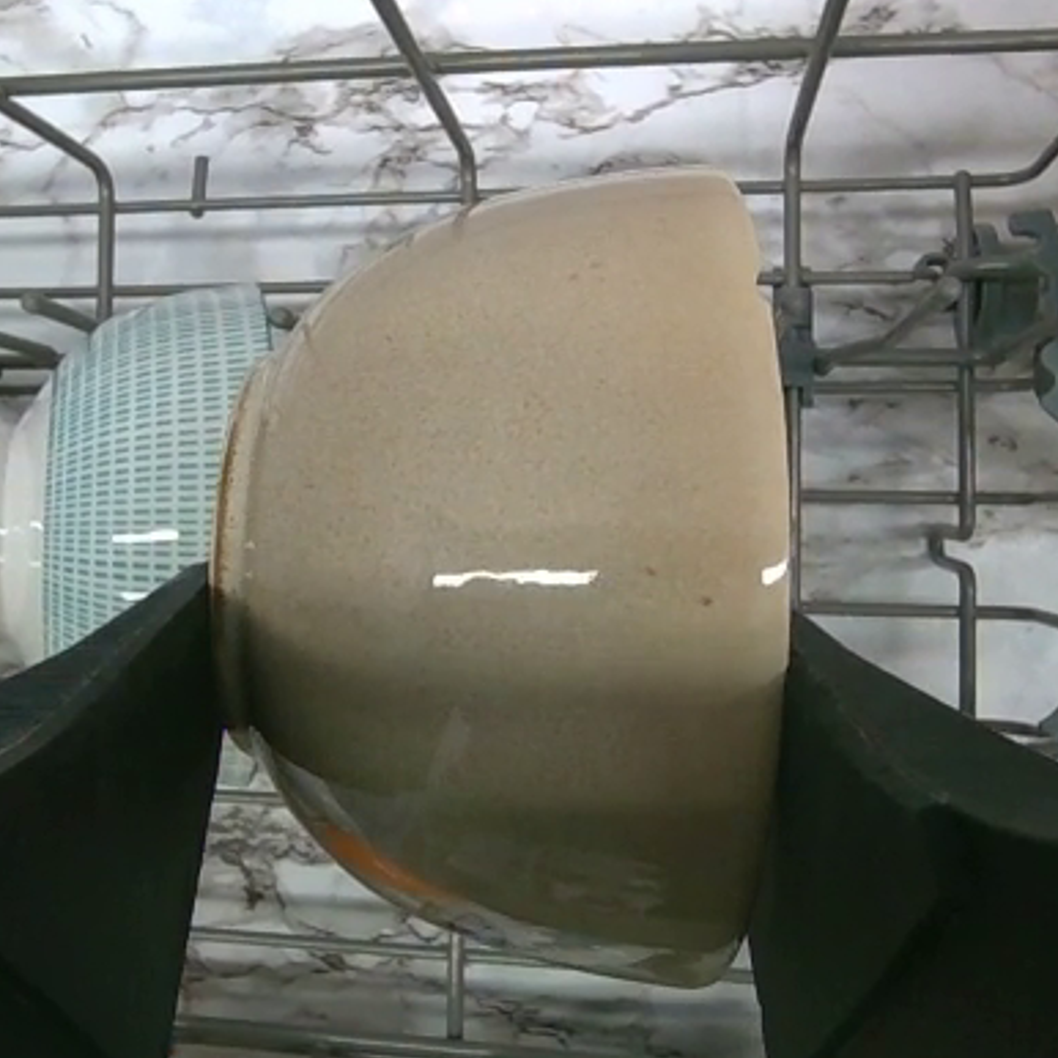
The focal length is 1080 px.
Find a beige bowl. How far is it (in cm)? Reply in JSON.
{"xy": [502, 522], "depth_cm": 9.8}
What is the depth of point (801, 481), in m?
0.321
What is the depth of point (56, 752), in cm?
8.8
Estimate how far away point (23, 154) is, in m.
0.369
